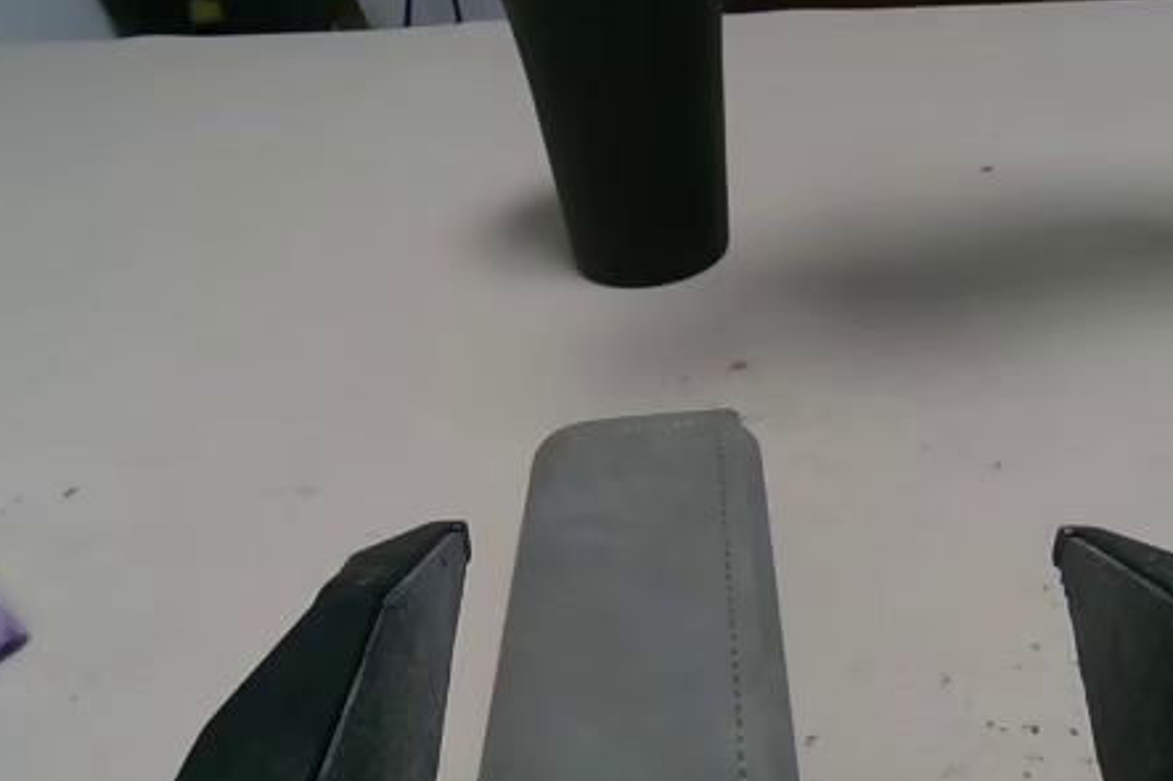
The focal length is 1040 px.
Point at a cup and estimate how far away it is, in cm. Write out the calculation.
Location: (623, 93)
Edges: (540, 121), (720, 68)
Apparent size = √((720 - 540)² + (121 - 68)²) = 188 px
Physical size ≈ 6.2 cm
Depth = focal length × physical size / apparent size = 1040 × 6.2 / 188 = 34.3 cm
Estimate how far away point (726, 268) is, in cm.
37.9
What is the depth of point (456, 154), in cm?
51.7
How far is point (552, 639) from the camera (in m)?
0.204
